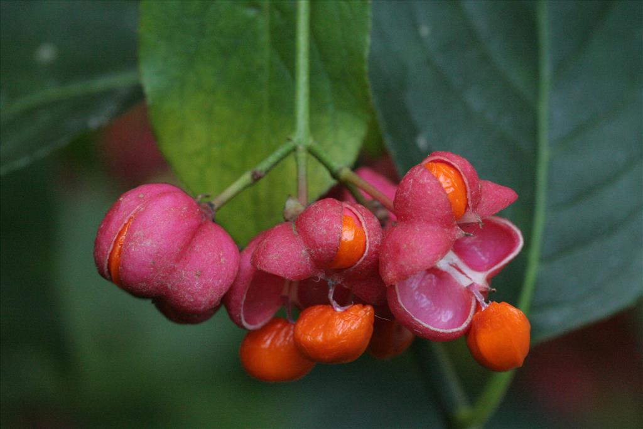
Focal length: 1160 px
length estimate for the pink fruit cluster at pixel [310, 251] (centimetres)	3.6
